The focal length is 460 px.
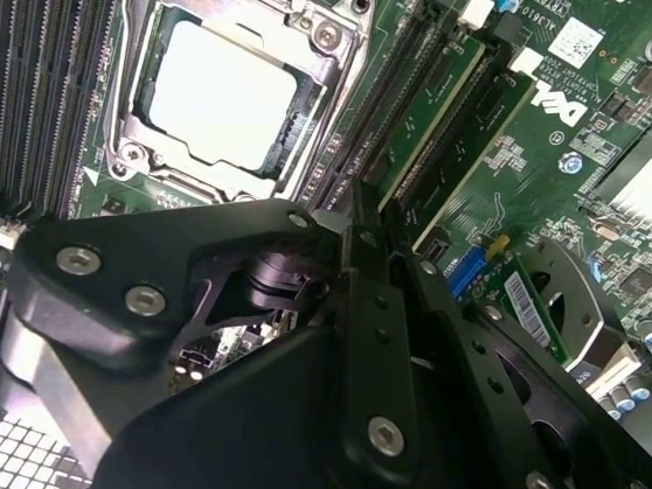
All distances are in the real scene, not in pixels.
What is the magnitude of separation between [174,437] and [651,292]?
0.679ft

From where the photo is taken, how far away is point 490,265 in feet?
0.581

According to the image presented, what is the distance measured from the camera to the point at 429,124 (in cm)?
15.0

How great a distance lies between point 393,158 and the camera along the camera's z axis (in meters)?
0.166

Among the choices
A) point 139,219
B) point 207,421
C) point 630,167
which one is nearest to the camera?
point 207,421

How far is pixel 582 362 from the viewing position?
0.125m

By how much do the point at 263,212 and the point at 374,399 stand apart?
57mm

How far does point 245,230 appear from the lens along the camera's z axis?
4.07 inches

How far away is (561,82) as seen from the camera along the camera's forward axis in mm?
151

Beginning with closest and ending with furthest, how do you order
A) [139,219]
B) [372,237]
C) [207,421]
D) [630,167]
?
[207,421], [139,219], [372,237], [630,167]

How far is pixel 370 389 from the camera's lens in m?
0.073

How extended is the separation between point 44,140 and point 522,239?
18.8 cm

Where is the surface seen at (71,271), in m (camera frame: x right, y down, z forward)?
(-0.039, 0.004, 0.072)

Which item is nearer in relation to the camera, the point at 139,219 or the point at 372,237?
the point at 139,219

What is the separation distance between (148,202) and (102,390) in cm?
13.3

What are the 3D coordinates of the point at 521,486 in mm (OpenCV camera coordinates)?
(28, 35, 66)

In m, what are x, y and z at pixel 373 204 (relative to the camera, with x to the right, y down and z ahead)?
(0.016, -0.013, 0.153)

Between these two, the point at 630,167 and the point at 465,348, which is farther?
the point at 630,167

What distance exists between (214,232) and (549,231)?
141 mm

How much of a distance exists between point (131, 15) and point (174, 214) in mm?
90

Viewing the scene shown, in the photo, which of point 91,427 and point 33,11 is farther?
point 33,11

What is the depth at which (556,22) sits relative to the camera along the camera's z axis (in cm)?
14.1

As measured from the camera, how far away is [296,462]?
63 millimetres
